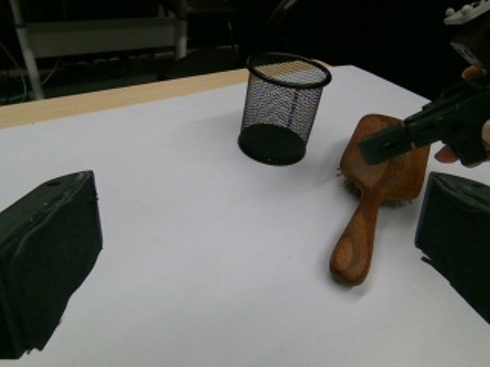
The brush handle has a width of 2.5 cm.
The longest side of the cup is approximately 12.6 cm.
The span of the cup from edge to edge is 7.4 cm.
